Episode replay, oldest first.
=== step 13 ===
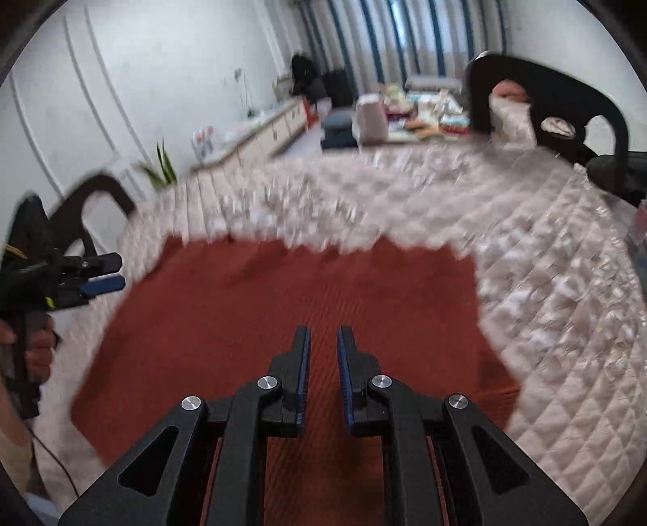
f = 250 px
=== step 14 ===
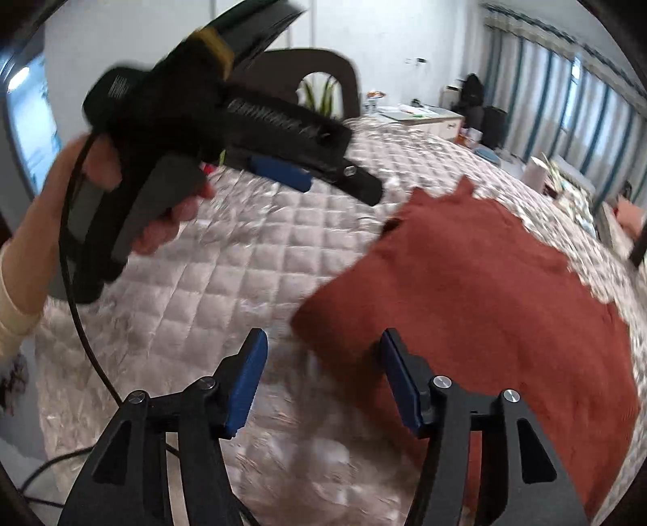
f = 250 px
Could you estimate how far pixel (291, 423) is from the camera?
12.0 centimetres.
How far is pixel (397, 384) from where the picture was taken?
I'd estimate 9.0 centimetres.
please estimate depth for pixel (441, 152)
Estimated at 38.8 centimetres.
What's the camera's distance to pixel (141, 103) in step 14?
Roughly 6.1 centimetres.
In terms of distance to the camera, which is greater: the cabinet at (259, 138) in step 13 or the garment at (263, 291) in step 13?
It's the cabinet.
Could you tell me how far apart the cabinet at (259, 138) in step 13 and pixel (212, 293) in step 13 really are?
About 196.0 centimetres apart.
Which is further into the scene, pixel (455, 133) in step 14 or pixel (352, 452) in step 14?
pixel (455, 133) in step 14
